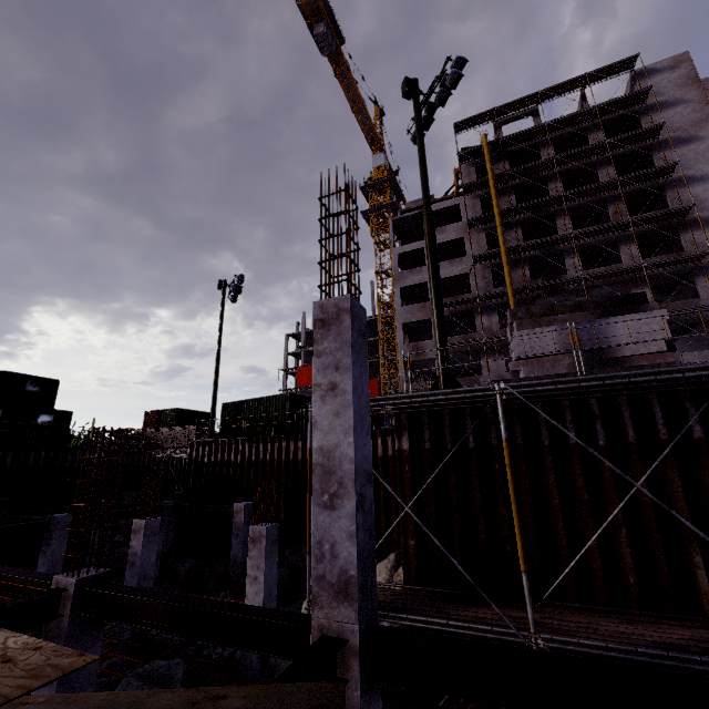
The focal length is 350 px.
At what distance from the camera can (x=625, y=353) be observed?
10094 mm

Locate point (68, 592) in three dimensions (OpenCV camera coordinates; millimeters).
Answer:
(-4658, 3865, 5766)

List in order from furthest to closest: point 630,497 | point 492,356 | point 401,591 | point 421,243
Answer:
1. point 421,243
2. point 492,356
3. point 401,591
4. point 630,497

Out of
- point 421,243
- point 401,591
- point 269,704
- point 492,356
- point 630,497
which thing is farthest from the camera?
point 421,243

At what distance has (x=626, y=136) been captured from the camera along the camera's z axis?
30.1m

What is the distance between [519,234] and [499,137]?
10.1 meters

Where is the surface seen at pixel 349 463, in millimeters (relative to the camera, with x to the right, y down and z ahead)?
(-62, 1355, 4402)

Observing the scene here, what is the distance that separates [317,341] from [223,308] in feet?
72.2

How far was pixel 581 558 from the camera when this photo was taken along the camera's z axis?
6840 millimetres

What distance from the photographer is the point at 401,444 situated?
28.7 ft

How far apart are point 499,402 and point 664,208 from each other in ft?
121

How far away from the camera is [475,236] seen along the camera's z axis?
34844mm

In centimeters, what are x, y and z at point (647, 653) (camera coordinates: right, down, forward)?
(406, 414, 491)

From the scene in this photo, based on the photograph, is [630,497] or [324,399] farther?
[630,497]

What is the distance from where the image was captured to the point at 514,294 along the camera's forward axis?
1231 inches

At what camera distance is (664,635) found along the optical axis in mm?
5395

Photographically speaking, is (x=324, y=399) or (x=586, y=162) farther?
(x=586, y=162)

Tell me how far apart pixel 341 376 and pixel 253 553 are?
8.07m

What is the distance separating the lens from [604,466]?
6.95 metres

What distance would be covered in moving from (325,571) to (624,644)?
474 centimetres

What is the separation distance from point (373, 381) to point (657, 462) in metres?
52.7

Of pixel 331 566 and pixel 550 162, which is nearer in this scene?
pixel 331 566

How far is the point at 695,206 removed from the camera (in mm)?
26531
